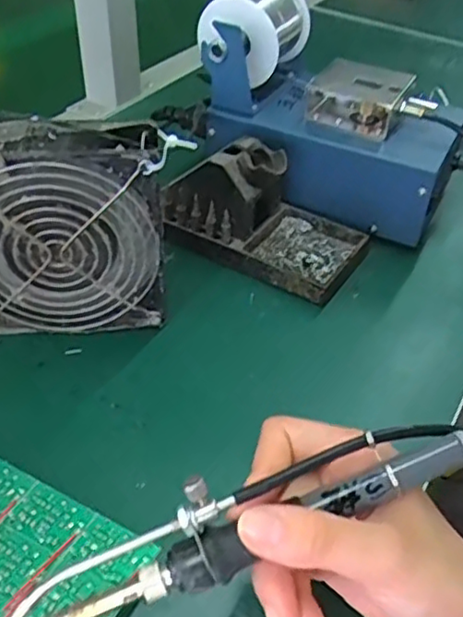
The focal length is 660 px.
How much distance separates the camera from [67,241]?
0.37 meters

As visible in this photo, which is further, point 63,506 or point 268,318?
point 268,318

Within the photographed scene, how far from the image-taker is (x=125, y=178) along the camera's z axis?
35.1 centimetres

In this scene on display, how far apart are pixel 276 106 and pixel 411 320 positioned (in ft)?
0.64

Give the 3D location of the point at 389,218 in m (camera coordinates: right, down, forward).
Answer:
(0.116, -0.066, 0.481)

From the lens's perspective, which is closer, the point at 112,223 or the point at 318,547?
the point at 318,547

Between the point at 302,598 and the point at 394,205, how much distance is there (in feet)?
1.00

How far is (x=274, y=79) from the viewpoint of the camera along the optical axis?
528 mm

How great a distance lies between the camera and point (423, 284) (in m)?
0.48

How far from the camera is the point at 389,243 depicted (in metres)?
0.49

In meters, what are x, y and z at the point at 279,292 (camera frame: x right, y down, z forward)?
(0.033, -0.011, 0.447)

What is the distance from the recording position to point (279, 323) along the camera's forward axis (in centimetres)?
42.6

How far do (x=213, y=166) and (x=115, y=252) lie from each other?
0.349 ft

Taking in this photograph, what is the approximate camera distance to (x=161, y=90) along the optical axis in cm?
70.1

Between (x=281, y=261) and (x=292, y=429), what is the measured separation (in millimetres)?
222

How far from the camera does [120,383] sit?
38.1 cm

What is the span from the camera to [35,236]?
366 millimetres

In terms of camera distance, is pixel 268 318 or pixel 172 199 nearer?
pixel 268 318

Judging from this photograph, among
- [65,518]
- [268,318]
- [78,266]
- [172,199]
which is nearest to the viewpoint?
[65,518]

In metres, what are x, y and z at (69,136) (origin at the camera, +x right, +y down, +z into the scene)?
(-0.085, -0.091, 0.352)

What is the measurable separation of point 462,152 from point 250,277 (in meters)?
0.21

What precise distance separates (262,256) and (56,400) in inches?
7.12

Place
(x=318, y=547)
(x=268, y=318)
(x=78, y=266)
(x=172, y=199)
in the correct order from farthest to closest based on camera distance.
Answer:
1. (x=172, y=199)
2. (x=268, y=318)
3. (x=78, y=266)
4. (x=318, y=547)
